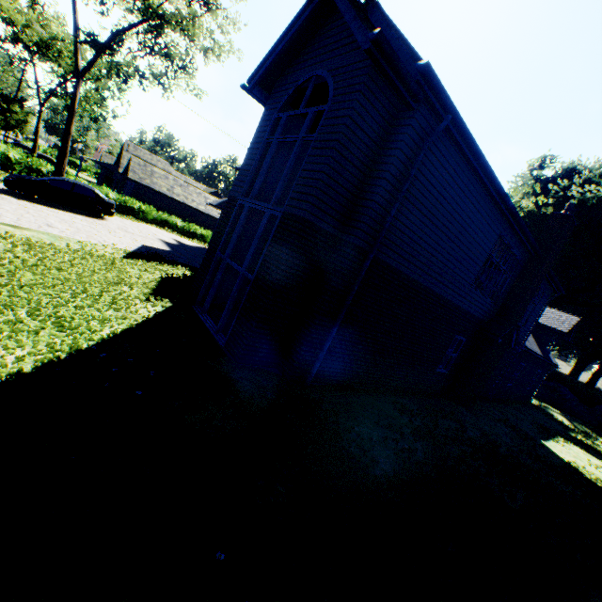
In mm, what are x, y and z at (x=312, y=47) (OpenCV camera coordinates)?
(302, -6517, 7738)

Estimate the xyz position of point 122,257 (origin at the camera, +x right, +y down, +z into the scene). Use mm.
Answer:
(-7328, -1798, 12375)

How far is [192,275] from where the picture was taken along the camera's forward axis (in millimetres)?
13328

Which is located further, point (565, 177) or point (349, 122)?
point (565, 177)

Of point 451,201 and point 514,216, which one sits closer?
point 451,201

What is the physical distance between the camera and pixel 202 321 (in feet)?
27.6

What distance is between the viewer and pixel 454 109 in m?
6.21

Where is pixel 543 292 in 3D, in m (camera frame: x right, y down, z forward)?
(12.31, -0.45, 15.30)

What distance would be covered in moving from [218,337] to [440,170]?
6.88m

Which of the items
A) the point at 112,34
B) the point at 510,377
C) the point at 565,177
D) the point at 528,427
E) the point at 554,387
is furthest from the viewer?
the point at 565,177

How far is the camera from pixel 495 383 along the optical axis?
16.6m

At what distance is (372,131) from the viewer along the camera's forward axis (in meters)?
6.46

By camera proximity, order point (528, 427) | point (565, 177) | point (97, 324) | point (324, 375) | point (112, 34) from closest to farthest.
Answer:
point (97, 324) → point (324, 375) → point (528, 427) → point (112, 34) → point (565, 177)

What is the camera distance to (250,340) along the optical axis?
22.2 ft

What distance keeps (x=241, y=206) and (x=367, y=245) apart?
13.5 ft

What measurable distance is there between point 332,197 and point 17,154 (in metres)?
30.3

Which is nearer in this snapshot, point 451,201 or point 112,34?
point 451,201

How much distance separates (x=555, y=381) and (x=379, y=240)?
3731 centimetres

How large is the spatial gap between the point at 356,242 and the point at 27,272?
27.0 feet

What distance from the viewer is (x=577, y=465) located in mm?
11828

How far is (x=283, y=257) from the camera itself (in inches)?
255

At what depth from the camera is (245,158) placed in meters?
9.12

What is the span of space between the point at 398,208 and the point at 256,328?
169 inches
